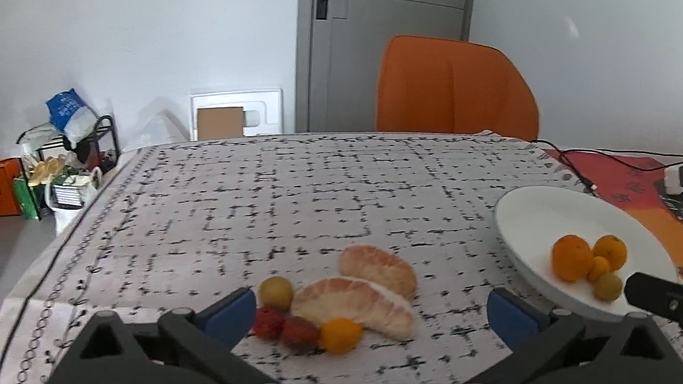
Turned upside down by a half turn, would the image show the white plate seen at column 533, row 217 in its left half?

Yes.

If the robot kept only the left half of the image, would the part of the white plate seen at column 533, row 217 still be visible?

No.

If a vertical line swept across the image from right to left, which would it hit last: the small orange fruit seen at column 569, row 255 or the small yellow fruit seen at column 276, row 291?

The small yellow fruit.

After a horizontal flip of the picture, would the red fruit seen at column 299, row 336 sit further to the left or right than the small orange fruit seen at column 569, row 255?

Right.

